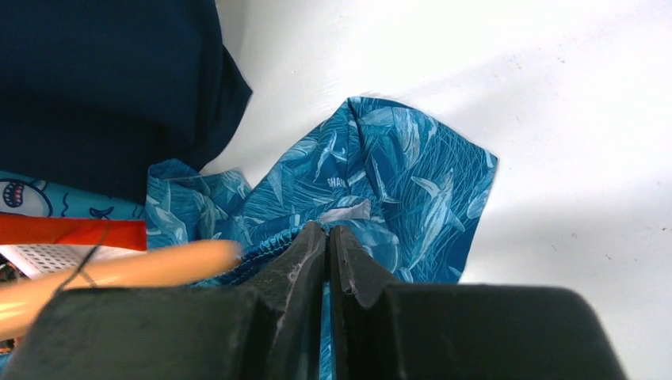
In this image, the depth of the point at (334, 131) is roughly 341 mm.
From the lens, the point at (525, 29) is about 315 mm away.
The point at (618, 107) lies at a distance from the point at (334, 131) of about 249 mm.
